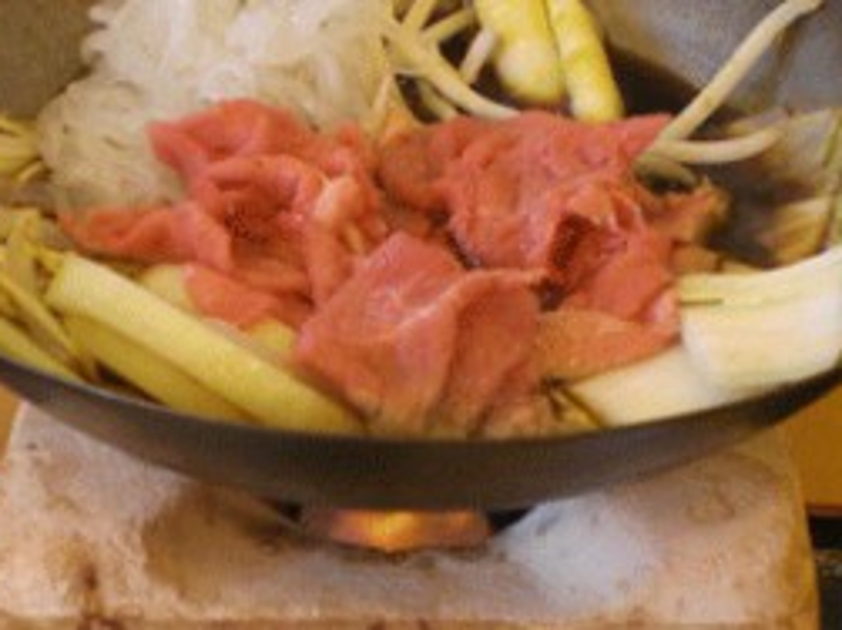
**Question:** What is the depth value of the spot at pixel [790, 564]?
a. 29 cm
b. 47 cm
**Answer:** b. 47 cm

**Question:** Need depth of the leek piece seen at [196, 350] from the camera.
a. 13 cm
b. 46 cm
c. 24 cm
**Answer:** b. 46 cm

**Question:** Tell me the distance from the viewpoint to the spot at pixel [182, 48].
a. 112 cm
b. 52 cm
**Answer:** b. 52 cm

